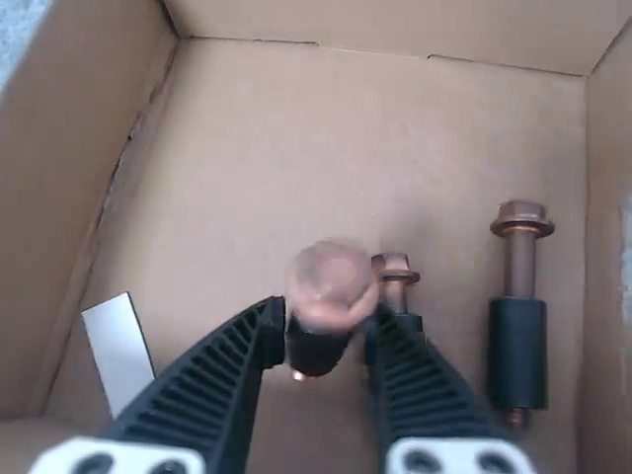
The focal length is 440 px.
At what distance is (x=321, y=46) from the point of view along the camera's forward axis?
20.2 centimetres

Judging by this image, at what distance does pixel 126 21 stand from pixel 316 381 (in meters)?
0.155

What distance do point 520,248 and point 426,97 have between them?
78 millimetres

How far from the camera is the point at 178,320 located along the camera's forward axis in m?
0.166

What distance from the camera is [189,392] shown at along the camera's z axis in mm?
90

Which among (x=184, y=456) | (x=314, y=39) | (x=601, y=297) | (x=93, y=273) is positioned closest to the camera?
(x=184, y=456)

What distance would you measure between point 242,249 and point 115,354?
5.9cm

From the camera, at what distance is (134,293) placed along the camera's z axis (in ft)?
0.558

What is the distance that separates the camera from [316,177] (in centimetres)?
18.3

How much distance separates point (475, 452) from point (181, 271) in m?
0.128

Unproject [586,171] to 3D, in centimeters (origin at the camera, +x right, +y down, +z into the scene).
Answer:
(10.2, -2.6, 17.5)

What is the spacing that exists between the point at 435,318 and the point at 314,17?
0.132 metres

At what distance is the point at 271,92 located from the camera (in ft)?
0.644

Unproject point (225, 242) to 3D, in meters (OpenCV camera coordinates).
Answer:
(-0.039, 0.002, 0.175)

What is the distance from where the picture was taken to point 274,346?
0.382ft

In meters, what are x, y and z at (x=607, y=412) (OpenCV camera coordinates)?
(0.085, 0.052, 0.133)

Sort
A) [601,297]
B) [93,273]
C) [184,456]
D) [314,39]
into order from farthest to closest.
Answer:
[314,39], [93,273], [601,297], [184,456]

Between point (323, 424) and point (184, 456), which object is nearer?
point (184, 456)

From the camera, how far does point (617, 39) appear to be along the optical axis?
0.538 feet

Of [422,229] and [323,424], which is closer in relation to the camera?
[323,424]

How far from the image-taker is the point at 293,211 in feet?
0.584

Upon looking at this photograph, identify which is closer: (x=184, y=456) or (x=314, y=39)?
(x=184, y=456)

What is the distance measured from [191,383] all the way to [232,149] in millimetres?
118
